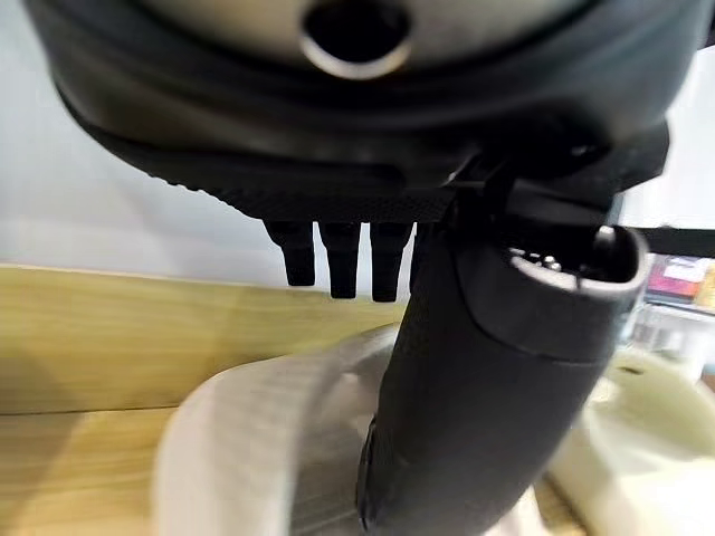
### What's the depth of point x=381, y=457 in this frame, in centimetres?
8.6

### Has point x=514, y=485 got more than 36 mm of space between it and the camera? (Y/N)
Y

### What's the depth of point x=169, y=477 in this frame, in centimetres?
11.3

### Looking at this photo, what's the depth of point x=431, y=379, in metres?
0.068

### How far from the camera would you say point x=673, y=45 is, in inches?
1.7

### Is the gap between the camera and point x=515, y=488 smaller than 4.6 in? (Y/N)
Y

